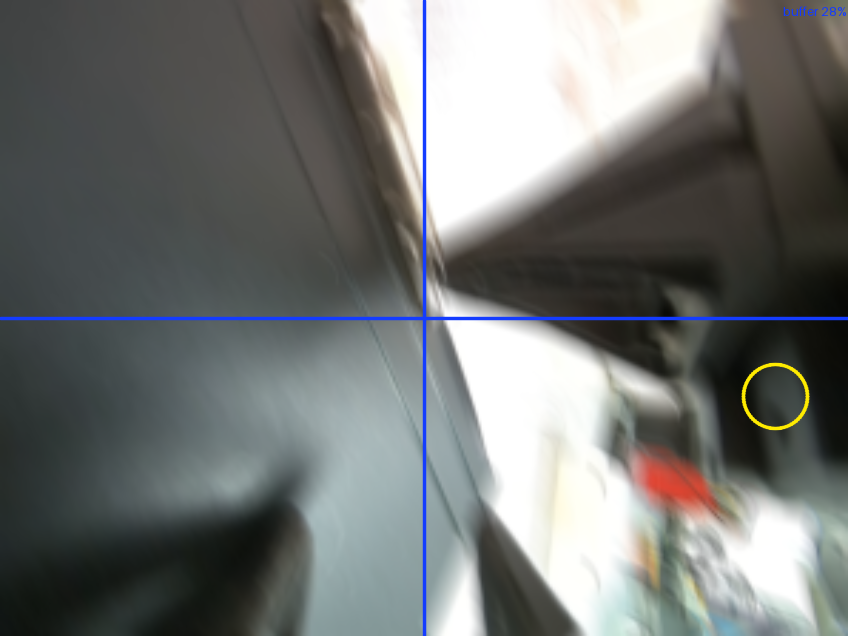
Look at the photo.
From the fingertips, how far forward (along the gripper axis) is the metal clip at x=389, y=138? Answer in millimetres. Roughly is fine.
about 63 millimetres

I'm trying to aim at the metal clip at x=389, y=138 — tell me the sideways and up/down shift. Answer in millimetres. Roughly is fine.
right by 1 millimetre, up by 87 millimetres

